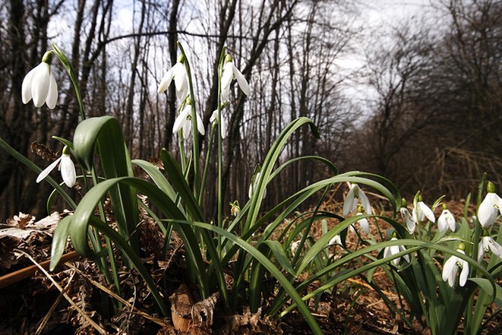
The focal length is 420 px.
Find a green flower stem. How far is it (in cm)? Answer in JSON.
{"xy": [219, 151], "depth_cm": 27.2}
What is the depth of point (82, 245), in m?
0.152
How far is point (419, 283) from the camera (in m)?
0.273
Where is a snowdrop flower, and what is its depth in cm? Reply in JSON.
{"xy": [40, 84], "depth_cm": 21.9}
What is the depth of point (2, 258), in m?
0.237
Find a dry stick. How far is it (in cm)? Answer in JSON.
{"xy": [118, 297], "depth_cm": 21.5}
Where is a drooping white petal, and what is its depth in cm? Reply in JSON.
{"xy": [40, 84], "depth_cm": 21.9}
